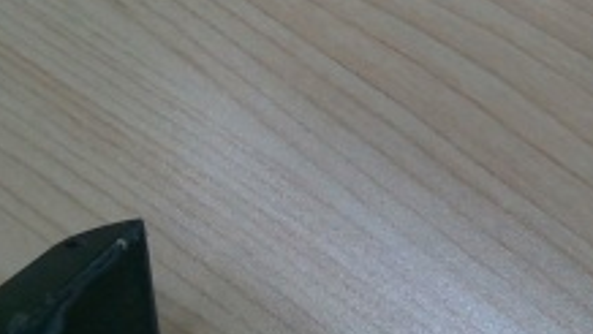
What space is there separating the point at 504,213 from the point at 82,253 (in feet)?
0.23

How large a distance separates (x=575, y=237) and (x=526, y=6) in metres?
0.06

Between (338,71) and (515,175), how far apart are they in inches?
1.68

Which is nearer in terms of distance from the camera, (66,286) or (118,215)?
(66,286)

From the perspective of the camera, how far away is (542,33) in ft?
0.41

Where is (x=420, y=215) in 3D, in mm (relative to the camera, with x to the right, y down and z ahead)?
(23, 9, 107)

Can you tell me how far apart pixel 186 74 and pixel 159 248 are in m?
0.04

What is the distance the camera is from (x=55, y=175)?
0.12 meters

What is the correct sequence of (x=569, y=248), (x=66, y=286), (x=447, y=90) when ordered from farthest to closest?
1. (x=447, y=90)
2. (x=569, y=248)
3. (x=66, y=286)

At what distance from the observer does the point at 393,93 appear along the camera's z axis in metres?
0.12

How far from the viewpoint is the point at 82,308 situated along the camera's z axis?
0.07 m

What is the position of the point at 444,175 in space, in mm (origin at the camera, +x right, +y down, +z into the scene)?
(28, 2, 110)

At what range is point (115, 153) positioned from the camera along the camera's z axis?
0.12 m

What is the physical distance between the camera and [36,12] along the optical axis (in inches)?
5.72

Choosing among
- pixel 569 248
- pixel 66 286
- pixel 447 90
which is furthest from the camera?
pixel 447 90

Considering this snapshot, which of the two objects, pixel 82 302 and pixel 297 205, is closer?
pixel 82 302

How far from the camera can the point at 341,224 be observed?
0.354 feet

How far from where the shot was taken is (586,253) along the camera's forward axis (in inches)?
3.86

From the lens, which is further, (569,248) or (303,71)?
(303,71)

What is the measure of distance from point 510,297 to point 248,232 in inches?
1.89

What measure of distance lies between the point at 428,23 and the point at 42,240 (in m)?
0.09

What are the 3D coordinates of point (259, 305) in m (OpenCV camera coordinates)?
(-0.006, 0.024, 0.102)

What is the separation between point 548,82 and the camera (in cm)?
11.8
